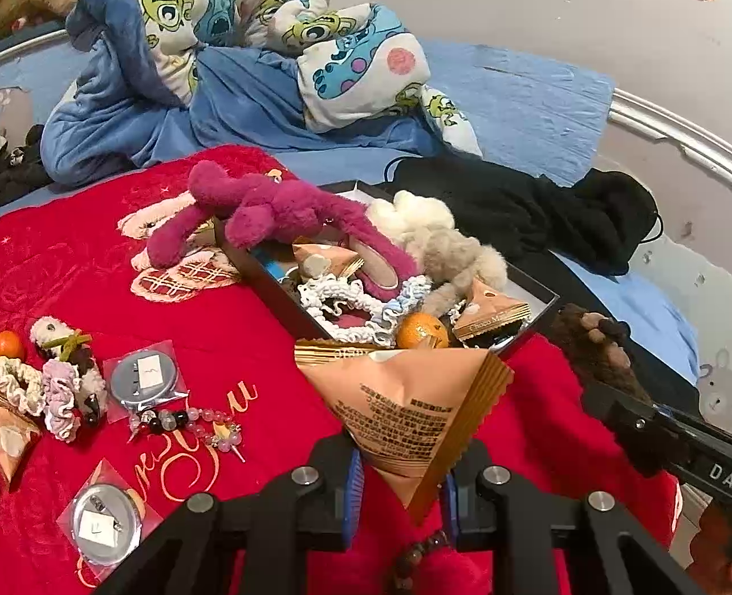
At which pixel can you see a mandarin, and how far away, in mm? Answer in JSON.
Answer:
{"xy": [422, 331], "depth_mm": 234}

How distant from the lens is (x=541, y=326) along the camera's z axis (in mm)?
302

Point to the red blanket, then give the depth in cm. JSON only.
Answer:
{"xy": [260, 383], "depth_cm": 23.0}

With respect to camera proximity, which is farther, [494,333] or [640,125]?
[640,125]

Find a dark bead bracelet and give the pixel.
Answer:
(442, 582)

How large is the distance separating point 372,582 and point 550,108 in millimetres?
985

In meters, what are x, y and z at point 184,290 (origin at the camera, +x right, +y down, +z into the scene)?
(-0.174, -0.008, 0.304)

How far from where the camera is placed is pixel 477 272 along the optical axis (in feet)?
0.945

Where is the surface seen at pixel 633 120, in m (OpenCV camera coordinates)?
(0.598, -0.424, 0.551)

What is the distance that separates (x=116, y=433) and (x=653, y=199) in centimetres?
80.2

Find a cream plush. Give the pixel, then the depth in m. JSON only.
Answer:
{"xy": [425, 224], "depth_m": 0.335}

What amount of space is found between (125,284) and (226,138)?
0.558 metres

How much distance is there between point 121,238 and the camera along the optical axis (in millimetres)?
377

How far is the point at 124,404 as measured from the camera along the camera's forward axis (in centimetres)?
18.9

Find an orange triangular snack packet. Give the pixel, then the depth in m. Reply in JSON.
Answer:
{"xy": [405, 406], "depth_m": 0.080}

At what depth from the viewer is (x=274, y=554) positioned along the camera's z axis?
0.051 m

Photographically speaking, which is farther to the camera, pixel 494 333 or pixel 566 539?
pixel 494 333

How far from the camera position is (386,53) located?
2.431ft

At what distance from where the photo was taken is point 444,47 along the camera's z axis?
2.969ft

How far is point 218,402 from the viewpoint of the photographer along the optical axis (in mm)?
210

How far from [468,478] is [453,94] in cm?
112.5

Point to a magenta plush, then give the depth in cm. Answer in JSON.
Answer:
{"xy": [277, 211], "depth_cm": 30.4}

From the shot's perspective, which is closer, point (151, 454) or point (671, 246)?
point (151, 454)
